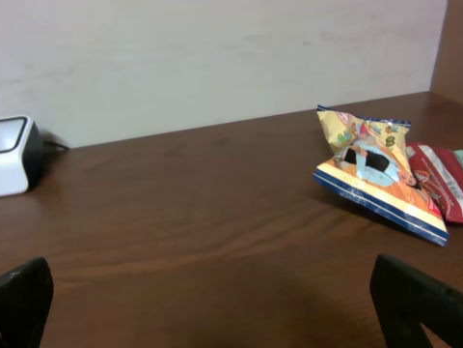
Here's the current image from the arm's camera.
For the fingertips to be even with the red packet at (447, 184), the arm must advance 9.4 in.
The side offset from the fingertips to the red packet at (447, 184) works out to 10.4 in right.
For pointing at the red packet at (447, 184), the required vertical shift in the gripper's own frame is down.
